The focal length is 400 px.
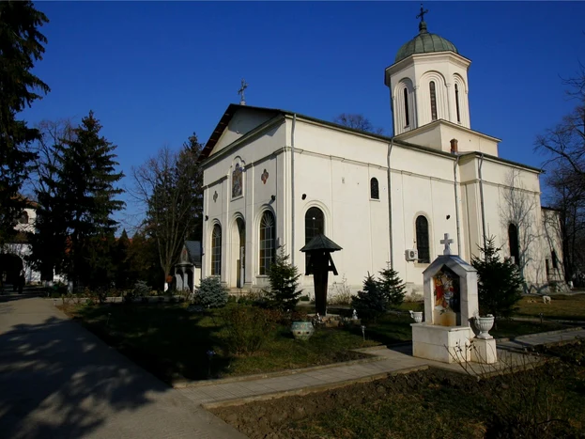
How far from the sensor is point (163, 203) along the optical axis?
1498 inches

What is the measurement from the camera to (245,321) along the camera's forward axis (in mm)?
8423

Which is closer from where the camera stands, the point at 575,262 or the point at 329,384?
the point at 329,384

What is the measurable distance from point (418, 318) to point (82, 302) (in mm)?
17276

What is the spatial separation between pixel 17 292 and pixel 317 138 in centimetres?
2793

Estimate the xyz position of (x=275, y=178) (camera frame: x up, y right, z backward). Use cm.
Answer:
(220, -91, -2117)

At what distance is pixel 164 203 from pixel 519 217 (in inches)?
1206

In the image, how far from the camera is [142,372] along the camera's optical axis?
22.5 ft

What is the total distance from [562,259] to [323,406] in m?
38.1

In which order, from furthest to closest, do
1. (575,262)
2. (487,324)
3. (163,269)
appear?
(575,262)
(163,269)
(487,324)

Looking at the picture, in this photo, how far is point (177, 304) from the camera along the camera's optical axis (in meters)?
21.2

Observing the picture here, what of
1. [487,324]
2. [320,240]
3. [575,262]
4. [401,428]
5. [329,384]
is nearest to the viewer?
[401,428]

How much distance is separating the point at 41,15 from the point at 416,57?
24.3 metres

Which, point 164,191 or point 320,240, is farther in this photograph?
point 164,191

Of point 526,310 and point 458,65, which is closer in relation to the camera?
point 526,310

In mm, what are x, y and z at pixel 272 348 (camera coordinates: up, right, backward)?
(-2989, -463, -9241)

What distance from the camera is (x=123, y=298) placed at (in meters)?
21.3

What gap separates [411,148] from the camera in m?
26.1

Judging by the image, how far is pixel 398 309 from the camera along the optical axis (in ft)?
57.9

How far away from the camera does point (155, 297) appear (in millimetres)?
23395

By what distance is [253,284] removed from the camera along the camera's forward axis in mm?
21951

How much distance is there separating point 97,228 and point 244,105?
46.7 ft

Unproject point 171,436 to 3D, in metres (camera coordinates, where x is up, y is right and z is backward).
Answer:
(-2.30, -1.28, -4.18)
